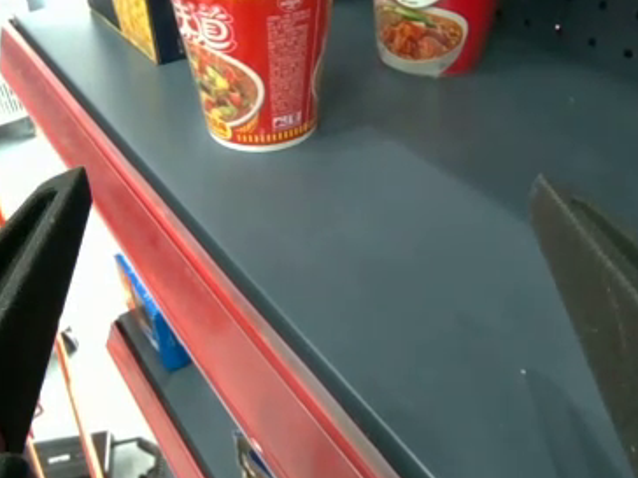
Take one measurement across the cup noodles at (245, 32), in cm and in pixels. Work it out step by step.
Actual size ~ 7.0 cm
Opposite edges: (186, 51), (332, 5)
Apparent size = sqrt((332 - 186)**2 + (51 - 5)**2) = 153 px
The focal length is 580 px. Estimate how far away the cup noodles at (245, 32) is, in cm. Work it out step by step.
Distance = focal length * actual size / apparent size = 580 * 7.0 / 153 = 26.5 cm
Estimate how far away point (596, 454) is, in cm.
16.8
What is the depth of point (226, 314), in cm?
22.5
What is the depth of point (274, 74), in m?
0.268
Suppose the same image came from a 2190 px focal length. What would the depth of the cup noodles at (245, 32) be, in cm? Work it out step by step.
Distance = focal length * actual size / apparent size = 2190 * 7.0 / 153 = 100.2 cm
